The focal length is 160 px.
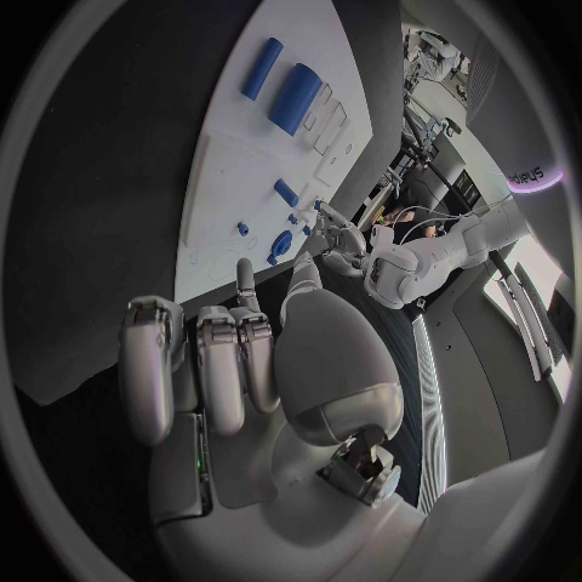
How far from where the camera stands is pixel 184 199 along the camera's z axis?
0.485 feet

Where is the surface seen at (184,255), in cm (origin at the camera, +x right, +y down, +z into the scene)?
(-13.1, -3.7, 18.6)

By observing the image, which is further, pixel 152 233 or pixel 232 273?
pixel 232 273

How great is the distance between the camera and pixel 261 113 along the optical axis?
13.1 centimetres

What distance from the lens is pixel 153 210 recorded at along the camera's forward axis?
5.12 inches

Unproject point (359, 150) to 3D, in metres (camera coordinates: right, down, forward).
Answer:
(0.174, -0.267, 0.313)

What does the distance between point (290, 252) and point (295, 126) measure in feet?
1.05

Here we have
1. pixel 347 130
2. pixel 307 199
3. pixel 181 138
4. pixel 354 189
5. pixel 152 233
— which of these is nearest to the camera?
pixel 181 138

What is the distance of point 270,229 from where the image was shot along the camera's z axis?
29.2cm

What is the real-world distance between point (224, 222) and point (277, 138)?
0.11 meters

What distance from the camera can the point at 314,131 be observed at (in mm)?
185

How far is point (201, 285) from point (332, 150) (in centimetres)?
29.5

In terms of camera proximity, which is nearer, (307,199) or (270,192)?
(270,192)

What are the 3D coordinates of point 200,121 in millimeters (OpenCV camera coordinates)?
(-80, -127, 110)

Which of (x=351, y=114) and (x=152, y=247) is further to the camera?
(x=351, y=114)

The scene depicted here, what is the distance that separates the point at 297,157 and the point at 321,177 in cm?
9.5

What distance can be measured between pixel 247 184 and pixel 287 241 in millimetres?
186

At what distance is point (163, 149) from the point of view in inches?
4.01

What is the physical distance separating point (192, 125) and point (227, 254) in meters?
0.16

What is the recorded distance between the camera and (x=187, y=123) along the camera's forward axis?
102mm

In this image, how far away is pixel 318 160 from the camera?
0.25 metres

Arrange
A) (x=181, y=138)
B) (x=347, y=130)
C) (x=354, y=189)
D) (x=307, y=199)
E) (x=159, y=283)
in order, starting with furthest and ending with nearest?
(x=354, y=189)
(x=307, y=199)
(x=347, y=130)
(x=159, y=283)
(x=181, y=138)

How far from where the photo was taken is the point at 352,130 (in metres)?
0.23
